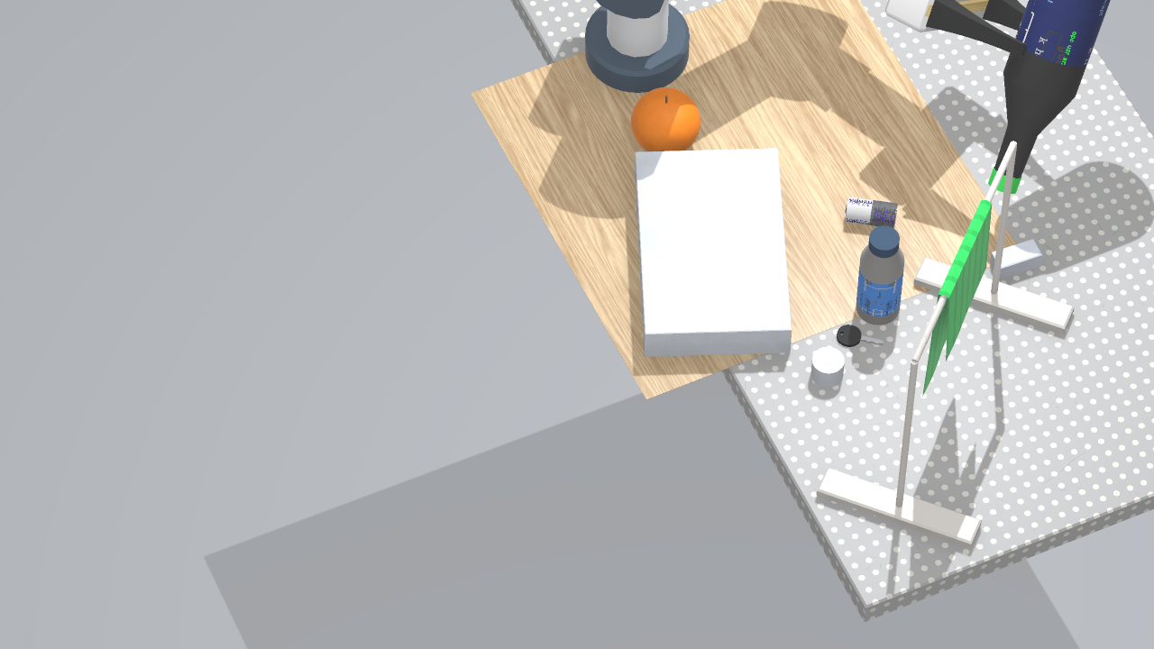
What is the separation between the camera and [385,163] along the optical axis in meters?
5.935

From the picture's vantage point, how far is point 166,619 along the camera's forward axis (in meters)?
5.541

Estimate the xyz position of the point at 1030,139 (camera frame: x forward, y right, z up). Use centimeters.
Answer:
(461.4, 45.2, 18.5)

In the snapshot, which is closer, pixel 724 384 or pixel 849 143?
pixel 849 143

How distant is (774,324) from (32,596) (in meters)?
1.333

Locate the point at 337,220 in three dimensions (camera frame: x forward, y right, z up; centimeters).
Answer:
(588.3, -30.4, 13.2)

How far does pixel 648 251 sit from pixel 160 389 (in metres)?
1.252

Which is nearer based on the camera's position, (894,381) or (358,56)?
(894,381)

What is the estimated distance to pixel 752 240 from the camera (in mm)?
4646

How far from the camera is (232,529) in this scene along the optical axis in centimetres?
561.5

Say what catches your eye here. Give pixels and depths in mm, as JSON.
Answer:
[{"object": "cap", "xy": [828, 367], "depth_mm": 4576}, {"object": "key", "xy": [854, 336], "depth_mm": 4624}]

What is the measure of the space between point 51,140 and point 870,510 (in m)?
1.794

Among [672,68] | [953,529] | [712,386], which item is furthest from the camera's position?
[712,386]

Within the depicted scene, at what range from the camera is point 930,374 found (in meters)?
4.478

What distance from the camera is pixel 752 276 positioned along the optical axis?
4.620 metres

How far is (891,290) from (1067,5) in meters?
0.331

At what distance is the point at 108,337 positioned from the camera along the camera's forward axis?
5778 mm

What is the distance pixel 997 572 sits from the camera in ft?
18.313
